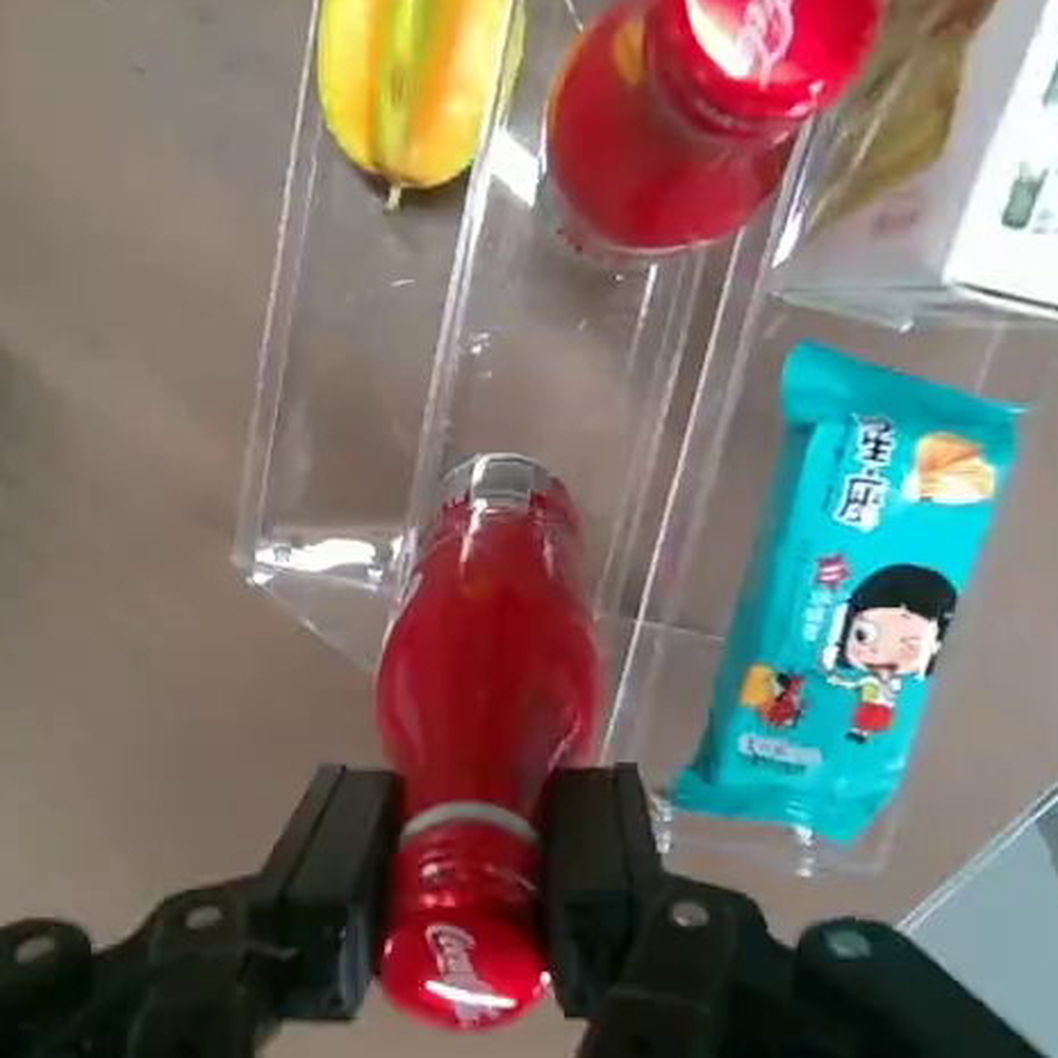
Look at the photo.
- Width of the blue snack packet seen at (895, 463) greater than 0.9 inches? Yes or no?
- yes
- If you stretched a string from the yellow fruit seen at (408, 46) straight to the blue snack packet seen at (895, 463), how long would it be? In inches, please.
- 8.1 inches
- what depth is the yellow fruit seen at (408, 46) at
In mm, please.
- 283 millimetres
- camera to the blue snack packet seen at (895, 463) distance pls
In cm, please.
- 19.8 centimetres
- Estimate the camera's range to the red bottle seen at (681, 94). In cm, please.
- 12.0 centimetres
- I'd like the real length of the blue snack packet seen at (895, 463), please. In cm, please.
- 11.5 centimetres
